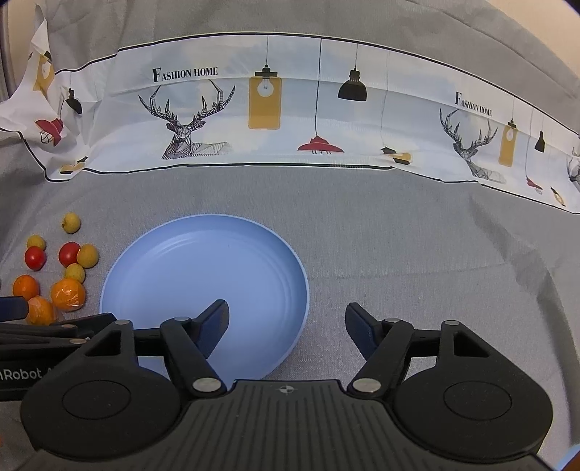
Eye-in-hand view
camera depth of the surface at (137, 35) (inches)	13.4
distance between the surface at (135, 209) and the surface at (137, 35) (inches)	14.0
nearest pick (the surface at (65, 265), the surface at (135, 209))	surface at (65, 265)
